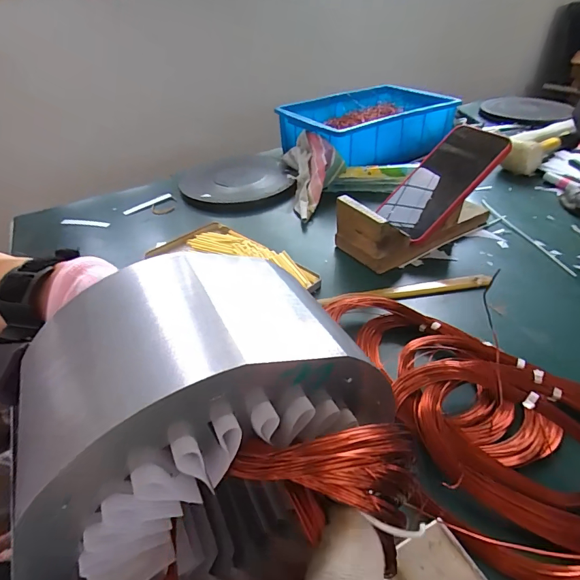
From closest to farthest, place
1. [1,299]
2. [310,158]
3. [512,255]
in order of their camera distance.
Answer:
[1,299] → [512,255] → [310,158]

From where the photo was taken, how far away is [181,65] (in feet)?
4.443

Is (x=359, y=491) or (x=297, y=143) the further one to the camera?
(x=297, y=143)

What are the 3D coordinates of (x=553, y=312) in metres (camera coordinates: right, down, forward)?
(0.260, 0.023, 0.390)

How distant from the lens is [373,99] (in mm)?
816

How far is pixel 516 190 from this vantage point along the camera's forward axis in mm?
618

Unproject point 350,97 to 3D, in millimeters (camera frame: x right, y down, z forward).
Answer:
(119, -382, 782)

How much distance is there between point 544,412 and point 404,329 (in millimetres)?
135

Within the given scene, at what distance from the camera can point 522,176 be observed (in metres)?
0.649

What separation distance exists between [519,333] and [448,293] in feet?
0.266

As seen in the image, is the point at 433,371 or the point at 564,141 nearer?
the point at 433,371

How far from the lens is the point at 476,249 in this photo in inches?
19.27

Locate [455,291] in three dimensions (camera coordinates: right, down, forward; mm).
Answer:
(180, 2, 429)

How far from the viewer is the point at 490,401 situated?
0.992 feet

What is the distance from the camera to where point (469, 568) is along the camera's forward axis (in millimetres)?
209

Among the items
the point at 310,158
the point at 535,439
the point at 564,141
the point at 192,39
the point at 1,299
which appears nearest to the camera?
the point at 1,299

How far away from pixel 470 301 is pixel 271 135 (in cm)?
77.0

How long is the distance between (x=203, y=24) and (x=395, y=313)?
117.7 cm

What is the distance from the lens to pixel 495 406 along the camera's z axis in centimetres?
30.0

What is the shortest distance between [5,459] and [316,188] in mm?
662

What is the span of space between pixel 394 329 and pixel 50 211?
0.571 meters

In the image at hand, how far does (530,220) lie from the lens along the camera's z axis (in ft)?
1.769

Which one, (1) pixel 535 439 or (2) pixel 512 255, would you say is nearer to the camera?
(1) pixel 535 439
